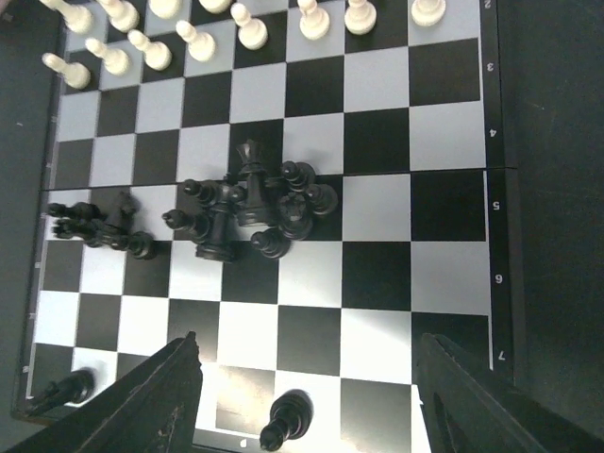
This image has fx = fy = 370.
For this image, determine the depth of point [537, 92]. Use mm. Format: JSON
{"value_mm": 175}
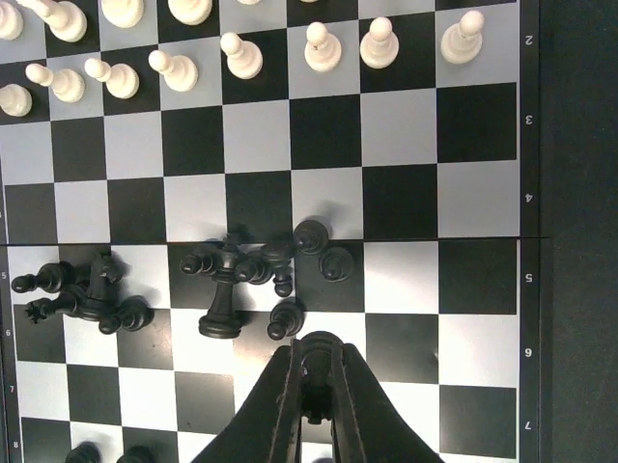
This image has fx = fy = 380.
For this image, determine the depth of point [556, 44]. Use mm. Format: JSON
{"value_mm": 162}
